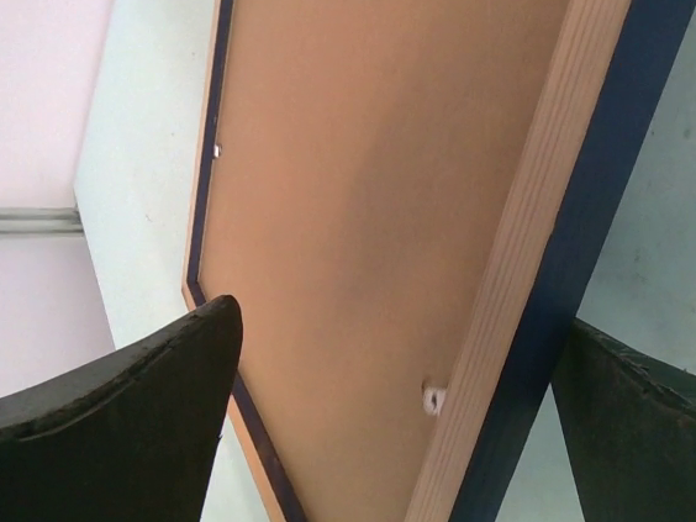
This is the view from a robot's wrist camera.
Order pixel column 79, row 178 and pixel column 553, row 465 by distance to the camera: which is closest?
Answer:
pixel column 553, row 465
Order pixel column 69, row 493 and pixel column 46, row 62 by distance to the camera: which is closest?
Answer:
pixel column 69, row 493
Order pixel column 432, row 204 and pixel column 48, row 41 by distance to the camera: which is closest?
Answer:
pixel column 432, row 204
How far is pixel column 302, row 231 from where the picture was taken? Answer in centimetres. Leave out the unit.
Answer:
26.2
What's the distance between pixel column 302, row 231 and pixel column 69, row 493? Answer in centimetres. Leave out the unit.
Answer:
19.1
